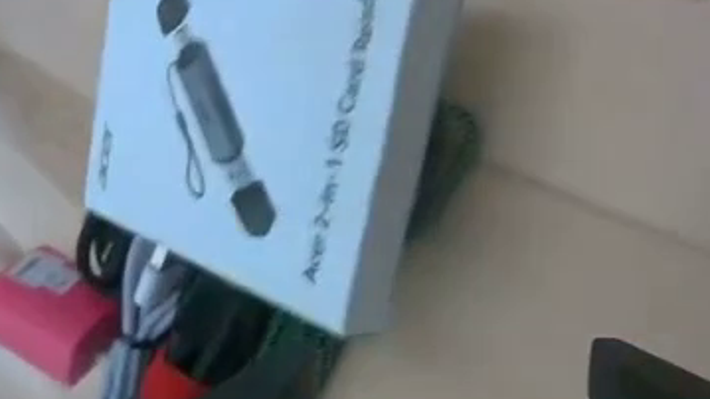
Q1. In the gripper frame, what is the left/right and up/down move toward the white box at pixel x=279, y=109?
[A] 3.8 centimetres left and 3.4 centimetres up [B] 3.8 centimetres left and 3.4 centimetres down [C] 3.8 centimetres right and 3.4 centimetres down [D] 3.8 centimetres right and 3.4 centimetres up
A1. A

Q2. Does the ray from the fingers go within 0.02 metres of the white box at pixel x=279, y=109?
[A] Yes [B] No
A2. B

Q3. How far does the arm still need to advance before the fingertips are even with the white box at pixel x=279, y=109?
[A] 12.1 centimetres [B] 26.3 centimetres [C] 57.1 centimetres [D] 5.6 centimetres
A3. D

